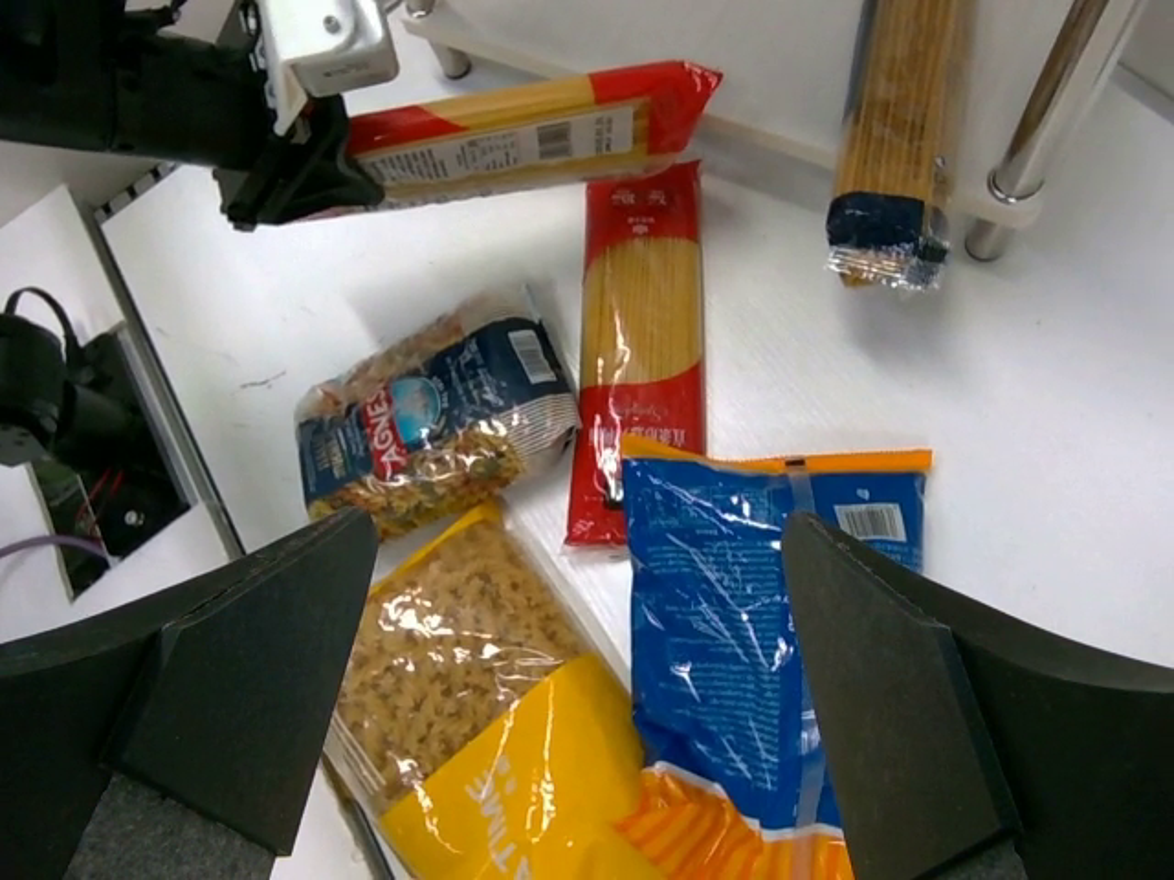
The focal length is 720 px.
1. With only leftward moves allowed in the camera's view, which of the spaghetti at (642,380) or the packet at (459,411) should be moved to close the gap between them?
the spaghetti
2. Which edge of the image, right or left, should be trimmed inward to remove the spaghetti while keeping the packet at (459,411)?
right
